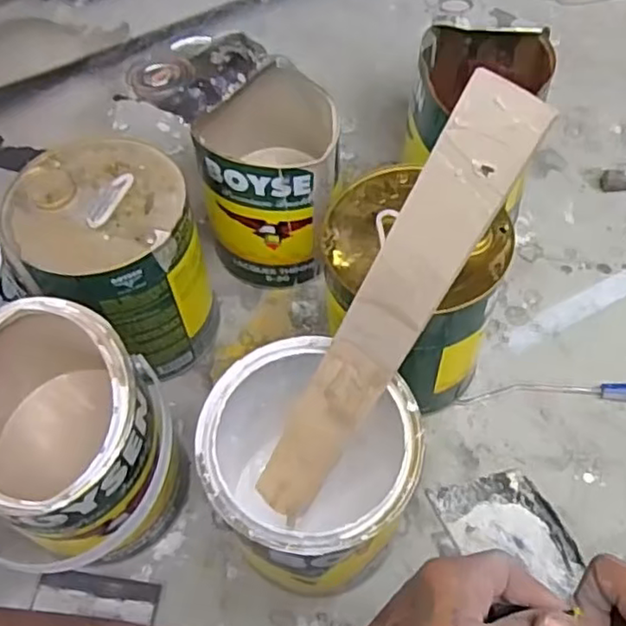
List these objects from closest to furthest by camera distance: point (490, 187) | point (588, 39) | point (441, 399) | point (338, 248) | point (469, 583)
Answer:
1. point (469, 583)
2. point (490, 187)
3. point (338, 248)
4. point (441, 399)
5. point (588, 39)

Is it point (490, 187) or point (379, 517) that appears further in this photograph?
point (379, 517)

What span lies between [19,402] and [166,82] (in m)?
0.344

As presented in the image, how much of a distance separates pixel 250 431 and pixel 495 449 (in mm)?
261

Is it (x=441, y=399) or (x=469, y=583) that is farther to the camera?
(x=441, y=399)

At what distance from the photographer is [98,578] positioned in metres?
0.597

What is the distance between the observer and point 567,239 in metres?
0.816

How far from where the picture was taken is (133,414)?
0.493m

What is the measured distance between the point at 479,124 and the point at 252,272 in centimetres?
43.8

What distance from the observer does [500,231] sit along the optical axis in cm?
56.6

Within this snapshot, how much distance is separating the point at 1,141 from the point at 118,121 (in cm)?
16.3

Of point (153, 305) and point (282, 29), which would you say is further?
point (282, 29)

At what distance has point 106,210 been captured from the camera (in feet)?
1.939

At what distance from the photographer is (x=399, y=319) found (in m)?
0.439

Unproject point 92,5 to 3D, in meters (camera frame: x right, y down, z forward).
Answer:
(-0.359, -0.499, 1.096)

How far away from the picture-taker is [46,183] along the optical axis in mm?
607

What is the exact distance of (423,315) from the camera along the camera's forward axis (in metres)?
0.431

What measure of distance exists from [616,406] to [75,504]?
1.785 feet

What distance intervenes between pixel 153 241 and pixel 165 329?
0.371 ft

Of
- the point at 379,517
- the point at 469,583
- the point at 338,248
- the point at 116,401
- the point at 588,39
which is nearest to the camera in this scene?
the point at 469,583

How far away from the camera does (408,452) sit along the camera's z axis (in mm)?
465

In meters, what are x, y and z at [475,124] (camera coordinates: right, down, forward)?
(0.092, -0.106, 0.370)

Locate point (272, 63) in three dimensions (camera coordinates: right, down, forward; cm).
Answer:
(-4.3, -27.0, 72.2)
